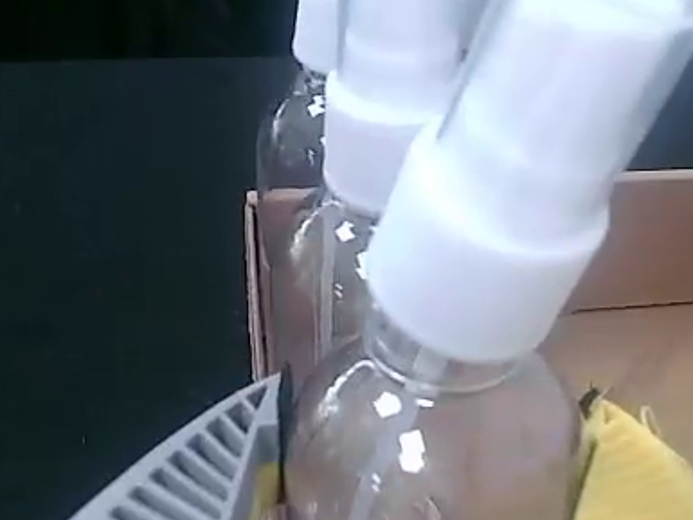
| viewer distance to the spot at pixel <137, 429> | 0.239 m |
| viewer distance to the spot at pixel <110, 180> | 0.338 m |
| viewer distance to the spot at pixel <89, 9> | 0.645 m |
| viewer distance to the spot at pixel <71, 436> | 0.236 m |
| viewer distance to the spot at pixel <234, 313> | 0.279 m |
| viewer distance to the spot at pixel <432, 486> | 0.104 m |
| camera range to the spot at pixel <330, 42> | 0.146 m |
